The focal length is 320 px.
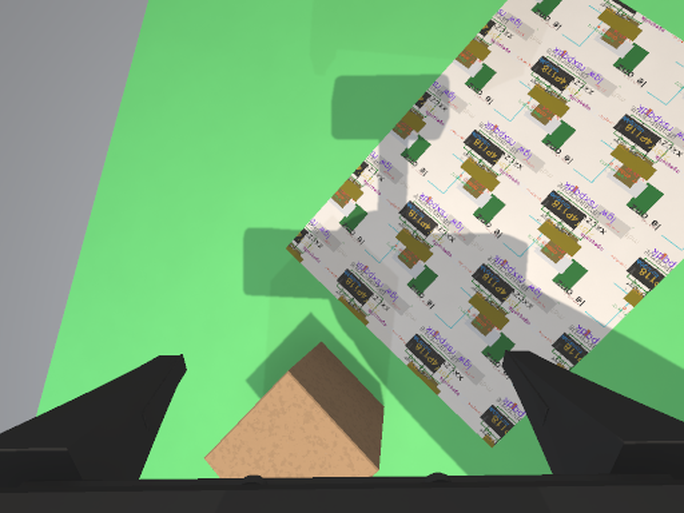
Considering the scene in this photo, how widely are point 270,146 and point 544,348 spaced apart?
0.258 metres

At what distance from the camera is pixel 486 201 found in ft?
0.777

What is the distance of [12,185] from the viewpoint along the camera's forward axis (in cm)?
145.7

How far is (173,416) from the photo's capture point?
268mm

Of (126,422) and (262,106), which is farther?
(262,106)

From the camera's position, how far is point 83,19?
1.448m

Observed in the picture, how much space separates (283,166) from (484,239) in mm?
167

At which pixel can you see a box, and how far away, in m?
[306,426], 0.168 m

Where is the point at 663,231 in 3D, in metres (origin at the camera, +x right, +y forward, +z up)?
(0.217, 0.217, 0.017)

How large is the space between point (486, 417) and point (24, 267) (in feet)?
6.295

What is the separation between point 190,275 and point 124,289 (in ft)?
0.210

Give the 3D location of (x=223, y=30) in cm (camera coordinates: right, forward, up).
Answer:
(-10.4, 28.2, 19.9)

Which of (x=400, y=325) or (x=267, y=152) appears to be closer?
(x=400, y=325)

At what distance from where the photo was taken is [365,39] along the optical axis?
260 millimetres

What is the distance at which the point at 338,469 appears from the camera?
6.47 inches

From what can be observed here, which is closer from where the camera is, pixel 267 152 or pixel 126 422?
pixel 126 422

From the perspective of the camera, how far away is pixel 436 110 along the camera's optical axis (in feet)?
0.811

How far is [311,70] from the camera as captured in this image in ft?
0.873
